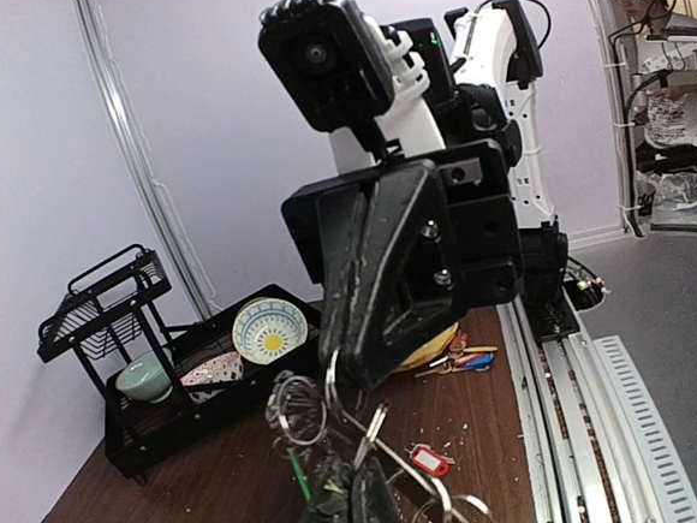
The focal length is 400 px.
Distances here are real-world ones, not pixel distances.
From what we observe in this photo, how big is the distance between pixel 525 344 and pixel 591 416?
0.546ft

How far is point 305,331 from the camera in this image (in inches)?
25.20

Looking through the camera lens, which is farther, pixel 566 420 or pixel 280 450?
pixel 280 450

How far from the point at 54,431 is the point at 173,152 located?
0.636 meters

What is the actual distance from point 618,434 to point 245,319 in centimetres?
56.9

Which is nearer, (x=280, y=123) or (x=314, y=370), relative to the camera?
(x=314, y=370)

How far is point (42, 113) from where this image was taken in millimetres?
613

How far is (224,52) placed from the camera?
72.5 centimetres

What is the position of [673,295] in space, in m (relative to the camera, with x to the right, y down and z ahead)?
(0.499, 0.050, 0.481)

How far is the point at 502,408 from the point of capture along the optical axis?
17.52 inches

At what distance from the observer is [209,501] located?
0.433 metres

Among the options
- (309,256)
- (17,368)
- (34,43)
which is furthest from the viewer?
(34,43)

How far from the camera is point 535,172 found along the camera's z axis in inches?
18.93

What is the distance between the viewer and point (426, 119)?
16.5cm

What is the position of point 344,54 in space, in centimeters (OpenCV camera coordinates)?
(-0.1, -7.1, 12.6)

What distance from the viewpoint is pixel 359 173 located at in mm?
173

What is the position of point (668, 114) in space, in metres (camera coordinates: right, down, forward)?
(1.132, -0.522, 1.057)

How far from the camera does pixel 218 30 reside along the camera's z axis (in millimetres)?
705

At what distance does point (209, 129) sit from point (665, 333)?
906mm

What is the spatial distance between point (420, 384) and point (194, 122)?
698mm

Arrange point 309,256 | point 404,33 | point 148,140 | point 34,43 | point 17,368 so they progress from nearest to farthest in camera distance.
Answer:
point 404,33
point 309,256
point 17,368
point 34,43
point 148,140

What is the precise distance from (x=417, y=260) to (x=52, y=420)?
0.705 metres

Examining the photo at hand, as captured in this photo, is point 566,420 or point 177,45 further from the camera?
point 177,45
